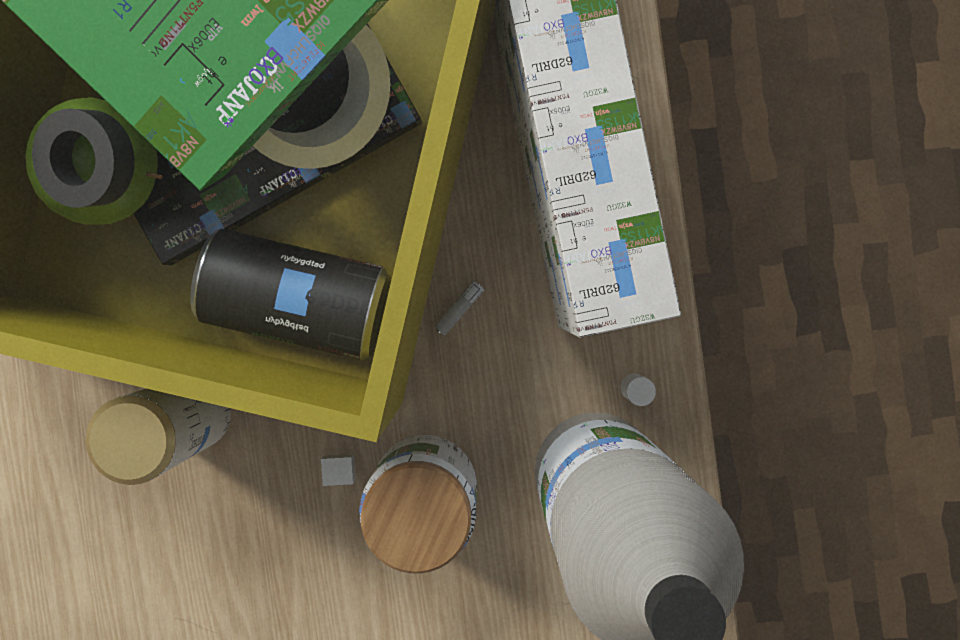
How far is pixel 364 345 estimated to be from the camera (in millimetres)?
626

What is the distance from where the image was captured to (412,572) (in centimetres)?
58.6

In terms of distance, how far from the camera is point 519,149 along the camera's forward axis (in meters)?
0.681

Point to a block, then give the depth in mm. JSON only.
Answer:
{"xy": [338, 469], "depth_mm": 674}

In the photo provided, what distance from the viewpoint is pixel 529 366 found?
68.6 cm

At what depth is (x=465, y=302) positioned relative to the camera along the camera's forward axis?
0.674 metres

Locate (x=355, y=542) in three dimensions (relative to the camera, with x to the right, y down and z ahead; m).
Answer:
(-0.091, 0.163, 0.691)

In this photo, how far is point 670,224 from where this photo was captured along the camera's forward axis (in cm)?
68.3

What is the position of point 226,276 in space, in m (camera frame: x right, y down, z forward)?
(-0.165, -0.028, 0.615)

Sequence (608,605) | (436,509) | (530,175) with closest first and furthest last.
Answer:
(608,605)
(436,509)
(530,175)

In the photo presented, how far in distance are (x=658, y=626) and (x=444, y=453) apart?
267mm

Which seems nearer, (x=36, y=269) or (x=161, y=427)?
(x=161, y=427)

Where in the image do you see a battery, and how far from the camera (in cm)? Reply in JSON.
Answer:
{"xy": [459, 308], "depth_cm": 67.4}

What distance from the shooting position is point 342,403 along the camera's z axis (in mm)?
547

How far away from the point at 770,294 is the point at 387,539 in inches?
40.76

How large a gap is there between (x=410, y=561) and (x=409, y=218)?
21.7cm

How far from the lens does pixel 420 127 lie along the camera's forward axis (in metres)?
0.678

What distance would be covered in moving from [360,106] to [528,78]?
0.452 feet

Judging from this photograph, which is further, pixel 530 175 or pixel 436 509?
pixel 530 175
